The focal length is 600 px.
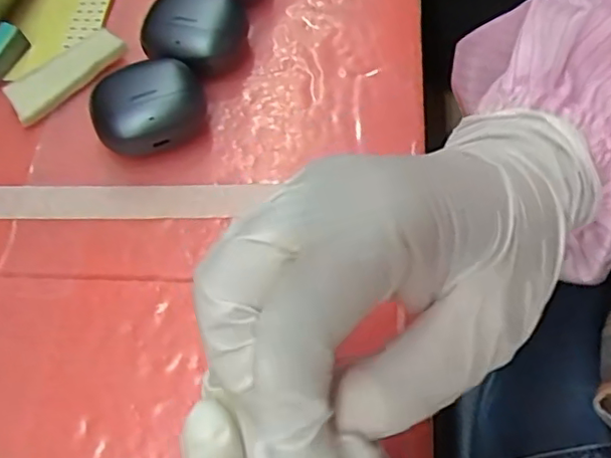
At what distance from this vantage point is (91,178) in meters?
0.31

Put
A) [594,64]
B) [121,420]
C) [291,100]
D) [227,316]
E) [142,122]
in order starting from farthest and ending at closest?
[291,100] → [142,122] → [121,420] → [594,64] → [227,316]

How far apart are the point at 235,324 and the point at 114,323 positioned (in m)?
0.14

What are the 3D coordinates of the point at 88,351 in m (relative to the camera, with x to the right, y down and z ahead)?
(-0.096, 0.054, 0.268)

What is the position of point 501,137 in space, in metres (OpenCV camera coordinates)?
(0.066, -0.031, 0.205)

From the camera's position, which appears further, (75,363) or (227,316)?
(75,363)

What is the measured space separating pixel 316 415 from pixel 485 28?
19.9cm

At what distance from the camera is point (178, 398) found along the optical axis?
255 millimetres

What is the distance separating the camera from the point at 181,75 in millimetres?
313

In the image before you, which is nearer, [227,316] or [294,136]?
[227,316]

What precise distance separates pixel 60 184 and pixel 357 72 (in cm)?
17.0

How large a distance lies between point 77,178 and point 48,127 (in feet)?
0.12

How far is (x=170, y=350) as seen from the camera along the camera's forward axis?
0.27 meters

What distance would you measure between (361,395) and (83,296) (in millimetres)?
177

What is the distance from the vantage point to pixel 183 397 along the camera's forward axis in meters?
0.26

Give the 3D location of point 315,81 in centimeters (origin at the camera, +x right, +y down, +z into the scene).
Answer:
(0.5, -8.2, 33.6)

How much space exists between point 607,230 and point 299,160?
0.15 meters

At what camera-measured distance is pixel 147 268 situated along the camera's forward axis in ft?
0.94

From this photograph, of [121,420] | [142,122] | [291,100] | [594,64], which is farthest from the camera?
[291,100]

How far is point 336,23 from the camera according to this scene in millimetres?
357

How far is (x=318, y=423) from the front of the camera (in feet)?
0.44

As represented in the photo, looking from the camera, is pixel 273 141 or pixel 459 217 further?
pixel 273 141

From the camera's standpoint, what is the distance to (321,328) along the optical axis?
0.13 m
